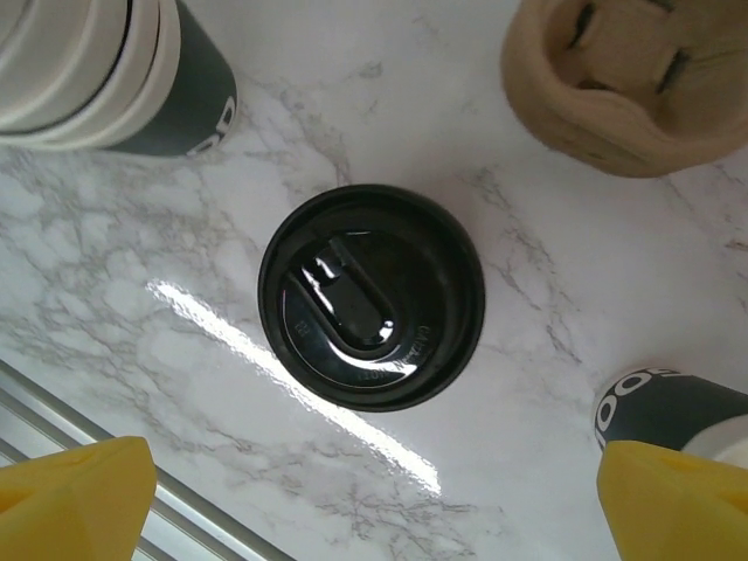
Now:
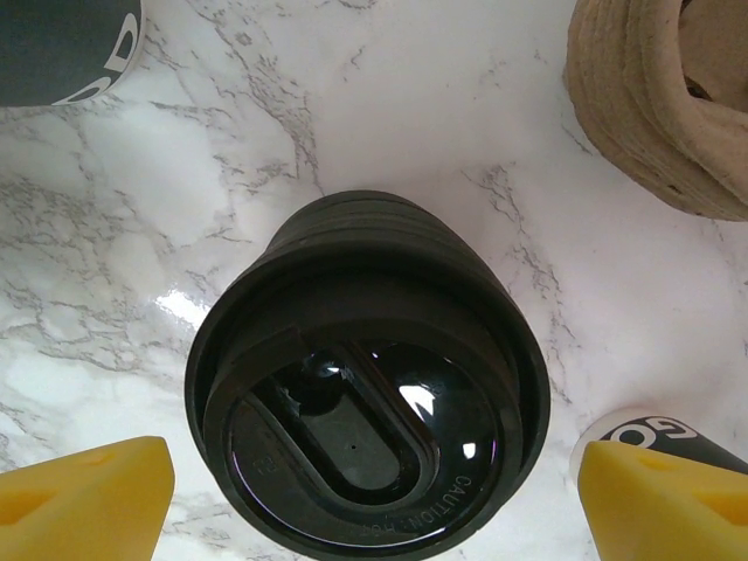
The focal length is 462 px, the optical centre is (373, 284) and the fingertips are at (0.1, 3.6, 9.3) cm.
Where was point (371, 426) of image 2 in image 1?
[363, 292]
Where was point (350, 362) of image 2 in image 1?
[344, 250]
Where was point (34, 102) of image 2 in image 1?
[176, 151]
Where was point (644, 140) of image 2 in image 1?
[554, 121]
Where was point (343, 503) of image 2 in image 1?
[349, 350]
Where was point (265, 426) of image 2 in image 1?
[301, 297]
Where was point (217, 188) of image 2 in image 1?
[285, 204]
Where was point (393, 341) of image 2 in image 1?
[367, 230]
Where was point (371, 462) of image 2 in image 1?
[364, 317]
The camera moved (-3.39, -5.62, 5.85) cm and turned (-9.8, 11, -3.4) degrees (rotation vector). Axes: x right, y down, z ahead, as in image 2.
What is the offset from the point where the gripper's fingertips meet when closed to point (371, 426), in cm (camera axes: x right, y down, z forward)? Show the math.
In image 1: (363, 292)
Lens distortion: small
Without the rotation = (363, 292) rotated by (9.8, -11, 3.4) degrees = (274, 208)
Shift in y = 208 - 426 = -218 px
Pixels from centre = 208 - 284 = -76 px
Depth = (focal length * move down - pixels from centre * move ahead) / shift = (462 * (-5.62) - (-76) * 5.85) / (-218) = (-2596.44 - (-444.6)) / (-218) = -2151.84 / (-218) = 9.9 cm
Right of the camera = (x - centre x) * depth / focal length = (371 - 373) * 9.9 / 462 = 0.0 cm
Down from the camera = (y - centre y) * depth / focal length = (426 - 284) * 9.9 / 462 = 3.0 cm
Offset = (right, down, depth) - fingertips = (0.0, 3.0, 9.9) - (0.1, 3.6, 9.3) = (-0.1, -0.6, 0.6) cm
Would closing now pinch that exact spot? maybe
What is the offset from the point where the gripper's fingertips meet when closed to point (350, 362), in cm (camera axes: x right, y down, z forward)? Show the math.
In image 1: (344, 250)
Lens distortion: small
Without the rotation = (344, 250) rotated by (9.8, -11, 3.4) degrees = (255, 162)
Shift in y = 162 - 362 = -200 px
Pixels from centre = 162 - 284 = -122 px
Depth = (focal length * move down - pixels from centre * move ahead) / shift = (462 * (-5.62) - (-122) * 5.85) / (-200) = (-2596.44 - (-713.7)) / (-200) = -1882.74 / (-200) = 9.4 cm
Right of the camera = (x - centre x) * depth / focal length = (350 - 373) * 9.4 / 462 = -0.5 cm
Down from the camera = (y - centre y) * depth / focal length = (362 - 284) * 9.4 / 462 = 1.6 cm
Offset = (right, down, depth) - fingertips = (-0.5, 1.6, 9.4) - (0.1, 3.6, 9.3) = (-0.6, -2.0, 0.1) cm
Would closing now pinch that exact spot? maybe
